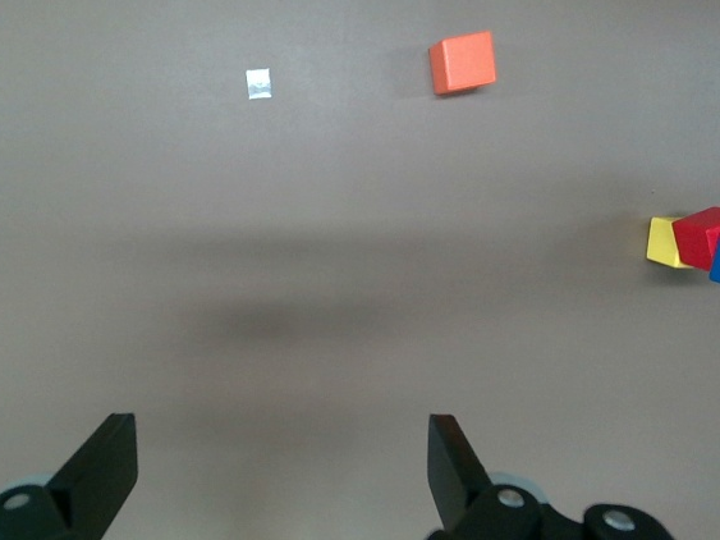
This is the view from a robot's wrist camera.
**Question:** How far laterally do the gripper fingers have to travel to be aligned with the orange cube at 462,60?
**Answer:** right by 155 millimeters

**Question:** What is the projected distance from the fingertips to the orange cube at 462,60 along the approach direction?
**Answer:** ~342 millimeters

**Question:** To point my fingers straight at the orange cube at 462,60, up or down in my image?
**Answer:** up

